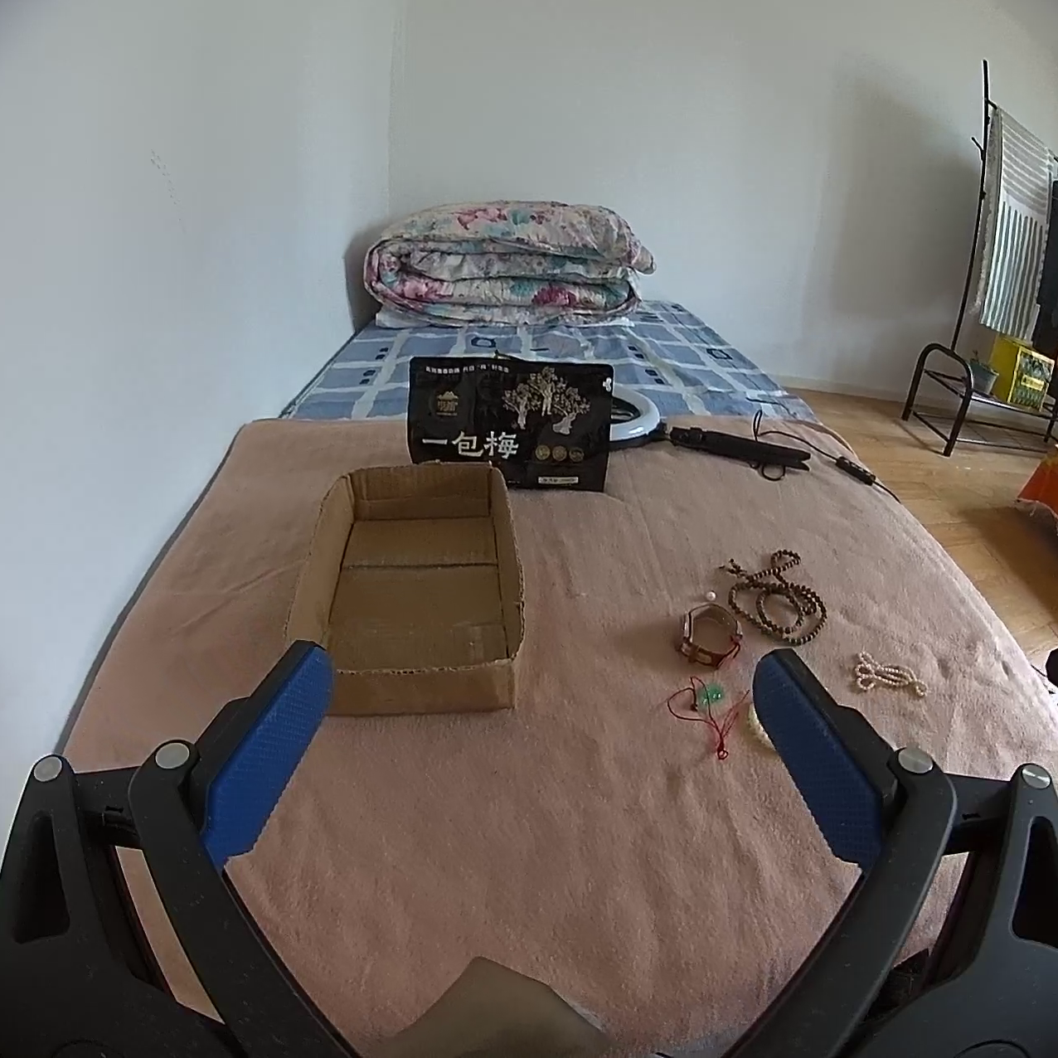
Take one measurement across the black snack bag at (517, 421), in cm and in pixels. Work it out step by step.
Real size ~ 23.7 cm
Edges: (407, 411), (611, 430)
Size in pixels = sqrt((611 - 407)**2 + (430 - 411)**2) = 205 px
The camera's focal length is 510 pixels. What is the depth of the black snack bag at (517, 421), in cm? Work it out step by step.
Depth = focal length * real size / size in pixels = 510 * 23.7 / 205 = 59.0 cm
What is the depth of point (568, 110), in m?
1.32
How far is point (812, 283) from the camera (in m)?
1.69
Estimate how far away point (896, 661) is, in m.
0.38
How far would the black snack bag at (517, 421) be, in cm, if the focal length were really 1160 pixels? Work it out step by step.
Depth = focal length * real size / size in pixels = 1160 * 23.7 / 205 = 134.1 cm
